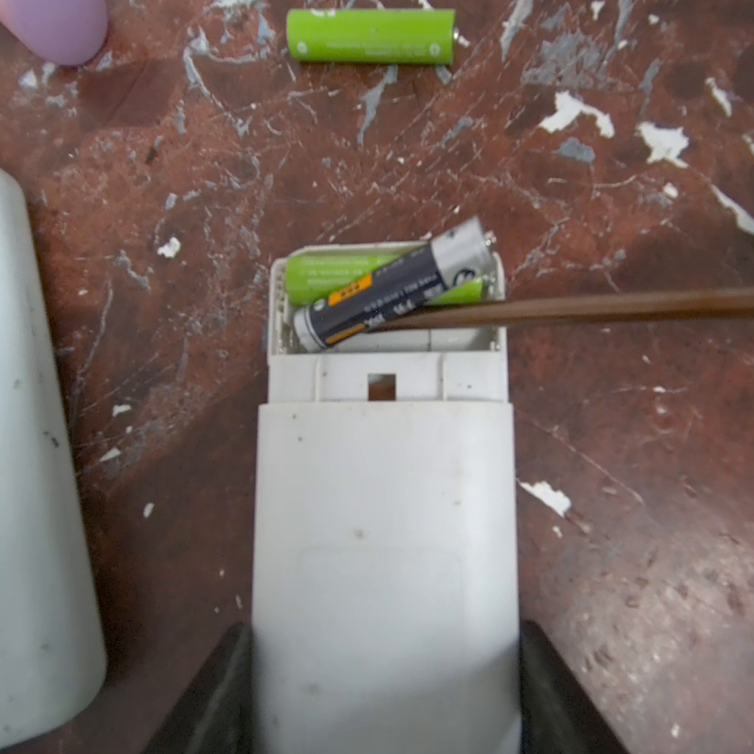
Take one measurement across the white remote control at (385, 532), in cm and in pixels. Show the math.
True span ≈ 5.2 cm
Endpoints: (255, 528), (516, 536)
Span in pixels = sqrt((516 - 255)^2 + (536 - 528)^2) = 261 px
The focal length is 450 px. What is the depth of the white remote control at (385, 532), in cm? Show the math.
Distance = focal length * true span / span in pixels = 450 * 5.2 / 261 = 9.0 cm
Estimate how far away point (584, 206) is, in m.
0.109
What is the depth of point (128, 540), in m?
0.114
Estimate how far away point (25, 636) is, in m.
0.096
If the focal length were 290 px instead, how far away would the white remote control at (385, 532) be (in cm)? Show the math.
Distance = focal length * true span / span in pixels = 290 * 5.2 / 261 = 5.8 cm
